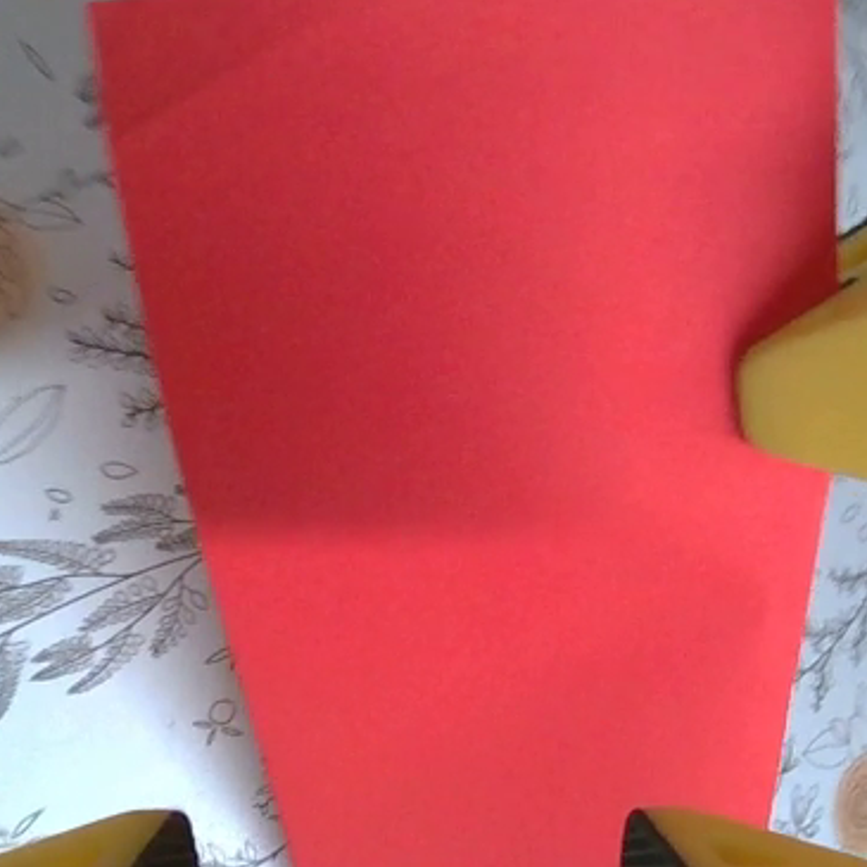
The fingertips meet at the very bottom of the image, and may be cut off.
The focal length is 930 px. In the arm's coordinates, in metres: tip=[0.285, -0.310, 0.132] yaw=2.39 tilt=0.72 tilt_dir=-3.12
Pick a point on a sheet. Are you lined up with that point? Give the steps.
Sheet: pixel (478, 414)
Going straight down, the gripper lands at: (109, 692)
Offset right in the image: about 0.033 m
Offset up in the image: about 0.050 m
Image right, in the arm's axes = (cos(yaw), sin(yaw)) = (cos(2.39), sin(2.39)) = (-0.731, 0.683)
Image up, in the arm's axes = (-sin(yaw), cos(yaw)) = (-0.683, -0.731)
Move = offset right * image right + offset up * image up = 0.033 * (-0.731, 0.683) + 0.050 * (-0.683, -0.731) = (-0.058, -0.014) m
New position = tip + move = (0.285, -0.310) + (-0.058, -0.014) = (0.227, -0.324) m
Distance to move = sqrt((-0.058)^2 + (-0.014)^2) = 0.060 m
Lined up (within 0.02 m)? 0.060 >= 0.02, so no
